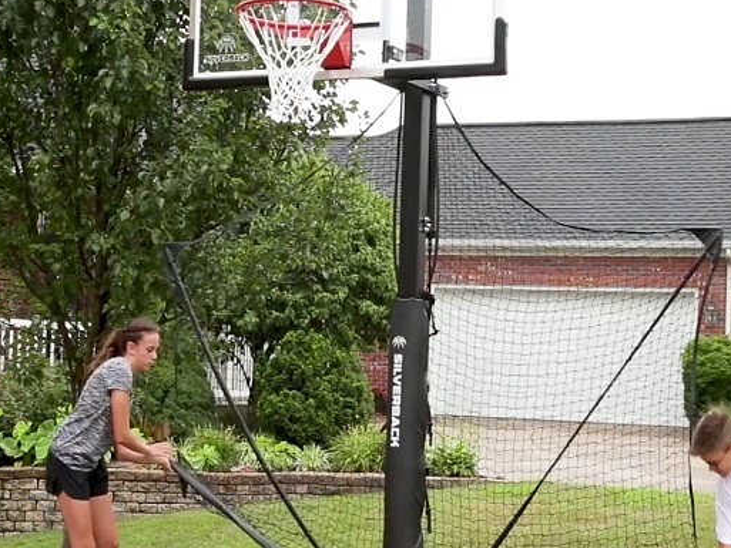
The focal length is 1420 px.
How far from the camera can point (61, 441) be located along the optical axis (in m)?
7.23

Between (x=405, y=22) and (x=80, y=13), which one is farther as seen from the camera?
(x=80, y=13)

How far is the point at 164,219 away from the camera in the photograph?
9.18 meters

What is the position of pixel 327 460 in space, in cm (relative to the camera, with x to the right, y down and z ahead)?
(-40, 192, 1463)

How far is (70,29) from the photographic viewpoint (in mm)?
9293

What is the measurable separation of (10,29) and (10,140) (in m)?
0.75

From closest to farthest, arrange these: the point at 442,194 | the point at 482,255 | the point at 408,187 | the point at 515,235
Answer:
the point at 408,187, the point at 442,194, the point at 482,255, the point at 515,235

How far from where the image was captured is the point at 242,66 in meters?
9.03

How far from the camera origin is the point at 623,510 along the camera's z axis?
12.5m

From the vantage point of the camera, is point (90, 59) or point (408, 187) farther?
point (90, 59)

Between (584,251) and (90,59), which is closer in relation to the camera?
(90,59)

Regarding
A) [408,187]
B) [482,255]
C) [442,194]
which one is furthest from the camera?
[482,255]

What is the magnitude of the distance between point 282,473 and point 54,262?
510 cm

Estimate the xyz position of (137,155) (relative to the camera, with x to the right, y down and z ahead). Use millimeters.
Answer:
(-1536, -796, 9614)

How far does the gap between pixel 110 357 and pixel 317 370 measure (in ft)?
34.1

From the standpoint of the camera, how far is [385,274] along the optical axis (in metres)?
20.4

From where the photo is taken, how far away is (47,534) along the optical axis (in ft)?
42.7

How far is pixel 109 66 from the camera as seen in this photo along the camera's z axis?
9113mm

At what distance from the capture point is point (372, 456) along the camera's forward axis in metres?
14.4

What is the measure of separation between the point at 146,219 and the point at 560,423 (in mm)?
10412

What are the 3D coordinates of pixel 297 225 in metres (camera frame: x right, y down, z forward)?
(-0.50, -0.35, 10.33)

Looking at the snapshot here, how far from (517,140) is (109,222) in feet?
65.8

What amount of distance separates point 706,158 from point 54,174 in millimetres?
19262
